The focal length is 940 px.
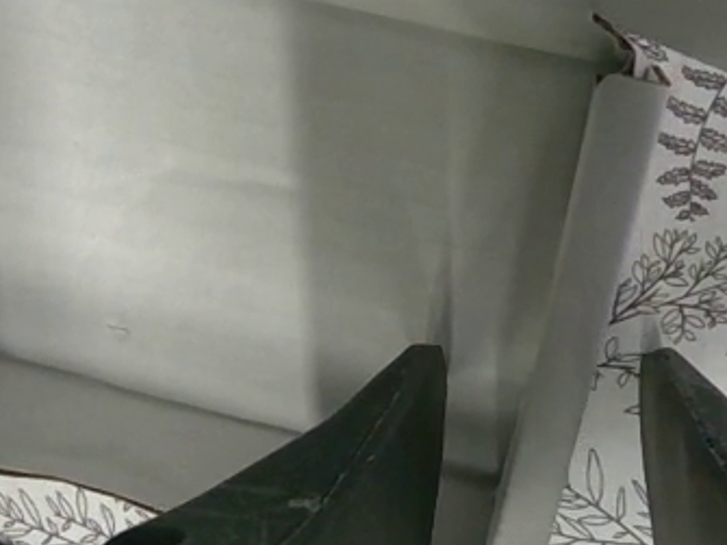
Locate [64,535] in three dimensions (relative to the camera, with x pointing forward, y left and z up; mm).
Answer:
(193, 56, -50)

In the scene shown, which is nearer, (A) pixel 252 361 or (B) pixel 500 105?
(B) pixel 500 105

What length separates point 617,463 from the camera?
154 mm

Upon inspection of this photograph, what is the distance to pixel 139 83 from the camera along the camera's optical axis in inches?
6.11

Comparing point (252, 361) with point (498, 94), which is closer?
point (498, 94)

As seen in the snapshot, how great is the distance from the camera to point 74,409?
17.6 cm

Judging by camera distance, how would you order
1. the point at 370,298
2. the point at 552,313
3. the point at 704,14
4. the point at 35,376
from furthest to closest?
1. the point at 35,376
2. the point at 370,298
3. the point at 552,313
4. the point at 704,14

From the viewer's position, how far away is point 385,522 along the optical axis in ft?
0.324

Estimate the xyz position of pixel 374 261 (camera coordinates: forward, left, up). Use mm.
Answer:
(152, -2, 2)

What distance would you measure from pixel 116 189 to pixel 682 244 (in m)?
0.092

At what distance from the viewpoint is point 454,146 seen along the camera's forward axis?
0.142m

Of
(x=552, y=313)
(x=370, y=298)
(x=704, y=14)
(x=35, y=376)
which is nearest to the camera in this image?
(x=704, y=14)

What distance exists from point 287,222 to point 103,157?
0.105ft

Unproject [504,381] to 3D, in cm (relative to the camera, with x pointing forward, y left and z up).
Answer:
(15.1, -2.3, -1.8)

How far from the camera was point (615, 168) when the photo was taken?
12.5cm

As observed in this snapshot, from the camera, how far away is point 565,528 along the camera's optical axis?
160 mm

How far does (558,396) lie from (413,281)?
0.099ft

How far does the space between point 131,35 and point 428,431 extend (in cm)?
7.7

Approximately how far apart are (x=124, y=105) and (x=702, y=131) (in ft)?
0.296

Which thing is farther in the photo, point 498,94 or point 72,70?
point 72,70

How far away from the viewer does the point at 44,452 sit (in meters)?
0.175

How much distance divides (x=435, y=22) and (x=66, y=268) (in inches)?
3.02

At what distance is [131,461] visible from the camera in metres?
0.172
